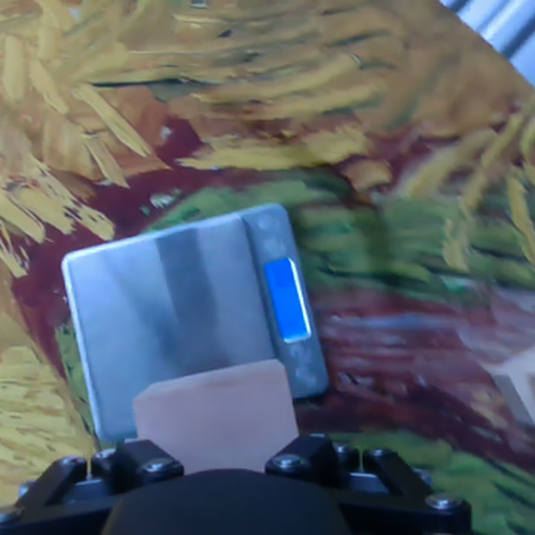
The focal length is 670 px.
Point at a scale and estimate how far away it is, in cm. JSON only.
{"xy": [187, 294], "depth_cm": 35.9}
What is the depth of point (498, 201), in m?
0.371
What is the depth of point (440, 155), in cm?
37.4
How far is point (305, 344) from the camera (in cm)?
35.7
